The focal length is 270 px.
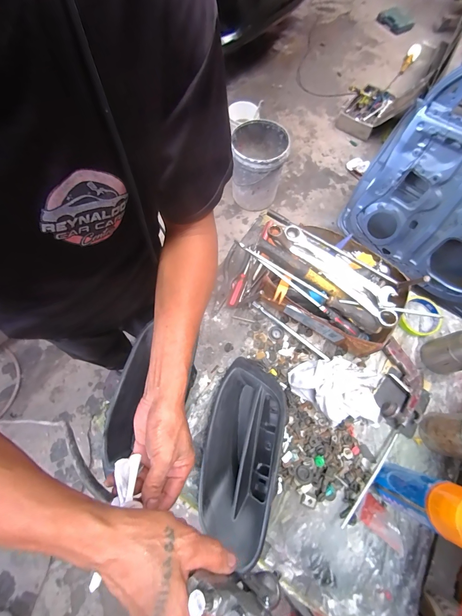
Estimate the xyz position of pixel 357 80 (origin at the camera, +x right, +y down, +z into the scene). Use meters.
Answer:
(0.902, -1.622, 1.902)

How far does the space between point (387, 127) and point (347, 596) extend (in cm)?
217.7

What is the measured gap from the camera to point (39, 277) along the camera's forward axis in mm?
285

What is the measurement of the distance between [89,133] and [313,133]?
2.031 m

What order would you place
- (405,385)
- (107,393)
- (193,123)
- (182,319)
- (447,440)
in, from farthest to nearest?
(107,393), (405,385), (447,440), (182,319), (193,123)

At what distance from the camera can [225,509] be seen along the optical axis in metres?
0.434

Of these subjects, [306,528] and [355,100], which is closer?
[306,528]

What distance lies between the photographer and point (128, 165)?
23.5 cm

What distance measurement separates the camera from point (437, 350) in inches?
20.21

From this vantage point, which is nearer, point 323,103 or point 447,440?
point 447,440

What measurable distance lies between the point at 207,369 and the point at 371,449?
13.54 inches

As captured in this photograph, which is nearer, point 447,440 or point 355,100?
point 447,440

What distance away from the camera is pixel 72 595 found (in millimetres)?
1003

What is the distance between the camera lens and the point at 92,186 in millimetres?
230

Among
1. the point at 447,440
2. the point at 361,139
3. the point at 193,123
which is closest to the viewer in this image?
the point at 193,123

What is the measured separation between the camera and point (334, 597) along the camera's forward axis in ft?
1.364

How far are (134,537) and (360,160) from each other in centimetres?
203.0

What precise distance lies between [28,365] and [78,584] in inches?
35.74

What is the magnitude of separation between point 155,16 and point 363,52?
2772mm

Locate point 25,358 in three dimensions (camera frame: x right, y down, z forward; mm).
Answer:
(-991, 246, 1287)

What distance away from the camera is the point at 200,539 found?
0.249 metres

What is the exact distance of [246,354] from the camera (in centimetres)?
56.2

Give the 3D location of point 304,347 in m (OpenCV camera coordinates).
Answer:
(0.155, 0.084, 0.564)
